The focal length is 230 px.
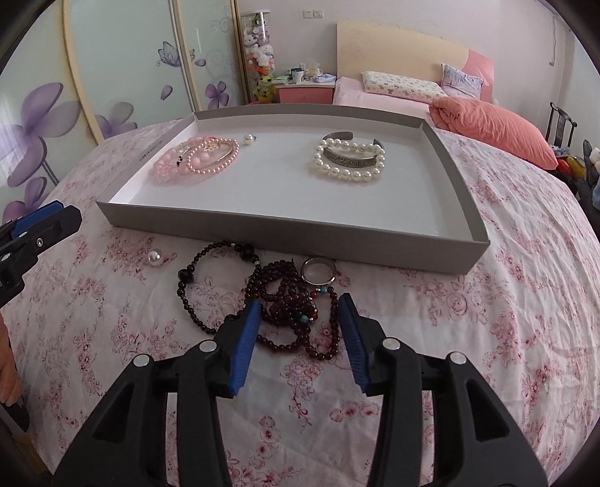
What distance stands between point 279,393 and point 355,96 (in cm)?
162.0

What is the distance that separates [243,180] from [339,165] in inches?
3.64

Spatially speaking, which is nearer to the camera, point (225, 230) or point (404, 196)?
point (225, 230)

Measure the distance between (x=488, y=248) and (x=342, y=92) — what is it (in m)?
1.583

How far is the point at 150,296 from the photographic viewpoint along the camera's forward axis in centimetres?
13.5

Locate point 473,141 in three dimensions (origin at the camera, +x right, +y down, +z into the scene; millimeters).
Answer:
(286, -168, 274)

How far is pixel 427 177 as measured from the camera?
0.198 metres

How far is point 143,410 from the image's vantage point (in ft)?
0.128

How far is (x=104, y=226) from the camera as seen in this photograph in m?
0.188

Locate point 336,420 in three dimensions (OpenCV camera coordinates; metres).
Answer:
(0.018, 0.086, 0.087)

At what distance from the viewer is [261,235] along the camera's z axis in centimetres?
13.9

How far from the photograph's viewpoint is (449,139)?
0.265 meters

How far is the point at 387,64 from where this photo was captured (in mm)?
1414

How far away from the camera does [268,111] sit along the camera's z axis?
0.270 meters

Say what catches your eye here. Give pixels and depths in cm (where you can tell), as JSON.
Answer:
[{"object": "black bead bracelet", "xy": [195, 285]}, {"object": "loose pearl", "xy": [155, 257], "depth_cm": 14.7}, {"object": "silver ring", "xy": [318, 271]}, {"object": "white pearl bracelet", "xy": [351, 176]}, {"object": "grey tray", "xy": [263, 229], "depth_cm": 13.3}]

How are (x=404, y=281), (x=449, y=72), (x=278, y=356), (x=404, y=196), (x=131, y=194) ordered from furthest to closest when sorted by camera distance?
(x=449, y=72)
(x=131, y=194)
(x=404, y=196)
(x=404, y=281)
(x=278, y=356)

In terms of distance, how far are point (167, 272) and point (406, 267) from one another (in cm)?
16.4

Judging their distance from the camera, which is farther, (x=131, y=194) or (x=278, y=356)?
(x=131, y=194)
